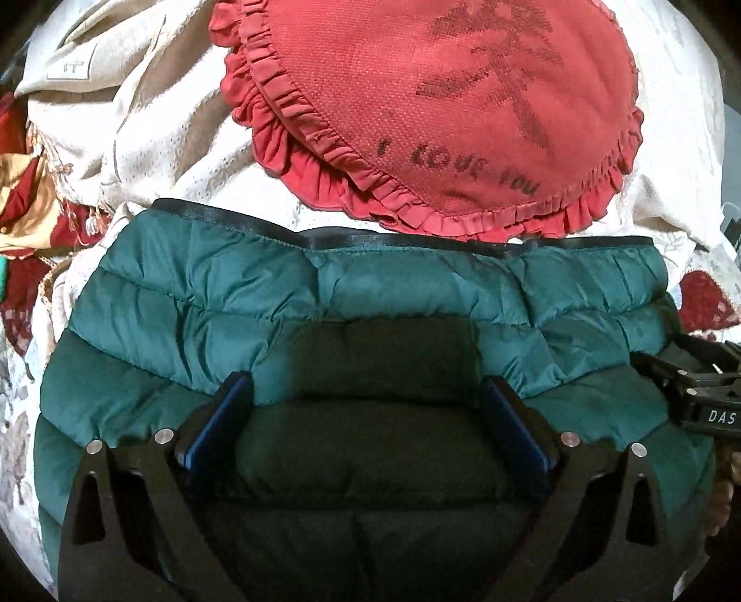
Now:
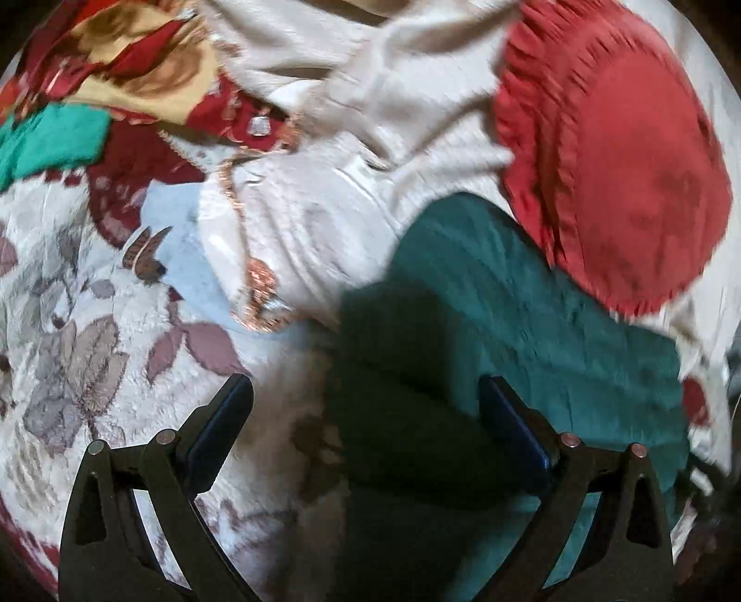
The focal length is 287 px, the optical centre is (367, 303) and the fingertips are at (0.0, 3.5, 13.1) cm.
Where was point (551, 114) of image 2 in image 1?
[250, 61]
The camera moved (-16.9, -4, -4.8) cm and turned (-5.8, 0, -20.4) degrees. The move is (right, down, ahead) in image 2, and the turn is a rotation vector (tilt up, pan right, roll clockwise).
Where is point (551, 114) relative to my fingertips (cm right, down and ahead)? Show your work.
Same point in image 1: (250, 61)
Lens distortion: too large to triangulate
Depth by eye ≈ 16.2 cm
Right of the camera ≈ 15.4 cm
Down from the camera ≈ -15.8 cm
From the fingertips = (right, down, depth) - fingertips = (15.4, -15.8, 16.2) - (0.0, 3.5, 13.1) = (15.4, -19.3, 3.1) cm
Between the fingers? no
